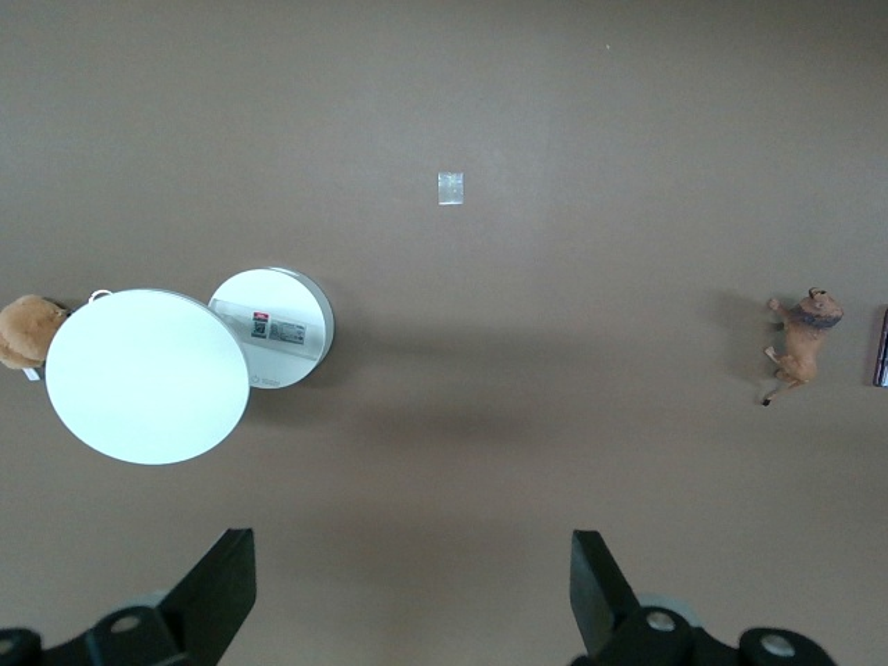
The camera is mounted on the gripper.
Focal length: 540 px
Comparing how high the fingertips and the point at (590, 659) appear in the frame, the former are higher.
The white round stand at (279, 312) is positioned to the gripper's left.
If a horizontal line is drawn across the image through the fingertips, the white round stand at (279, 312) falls above it.
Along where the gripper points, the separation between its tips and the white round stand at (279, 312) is 14 inches.
